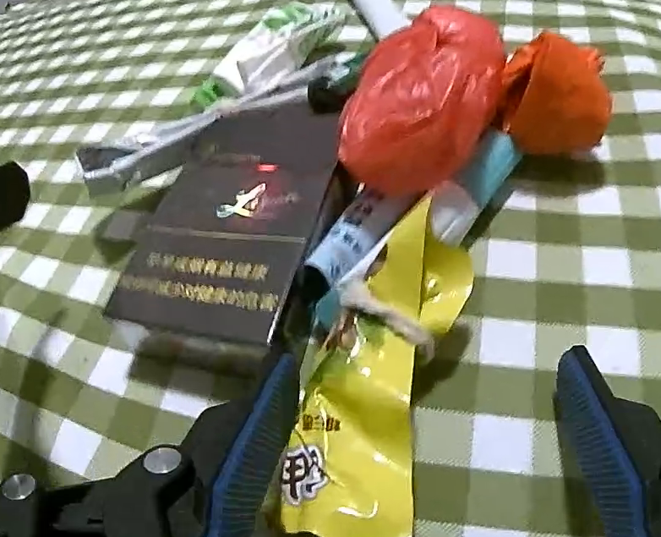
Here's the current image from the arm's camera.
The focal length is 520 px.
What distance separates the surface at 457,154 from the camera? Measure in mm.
134 mm
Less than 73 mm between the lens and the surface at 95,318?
nope
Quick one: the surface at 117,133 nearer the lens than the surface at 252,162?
nope
